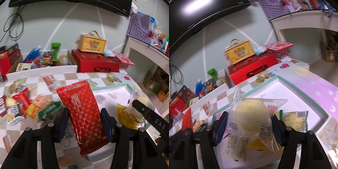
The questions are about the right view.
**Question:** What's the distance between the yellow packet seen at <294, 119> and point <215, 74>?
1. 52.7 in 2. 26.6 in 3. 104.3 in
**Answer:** 2. 26.6 in

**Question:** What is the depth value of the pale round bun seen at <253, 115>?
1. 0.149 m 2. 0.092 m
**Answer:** 2. 0.092 m

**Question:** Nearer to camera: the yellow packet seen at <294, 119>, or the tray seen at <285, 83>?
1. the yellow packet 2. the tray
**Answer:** 1. the yellow packet

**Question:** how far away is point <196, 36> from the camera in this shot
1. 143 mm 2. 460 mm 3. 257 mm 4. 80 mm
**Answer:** 2. 460 mm

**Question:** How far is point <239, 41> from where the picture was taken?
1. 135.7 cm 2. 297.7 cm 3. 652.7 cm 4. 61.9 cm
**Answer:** 4. 61.9 cm

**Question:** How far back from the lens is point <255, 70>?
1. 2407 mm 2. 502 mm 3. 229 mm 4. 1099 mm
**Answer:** 2. 502 mm

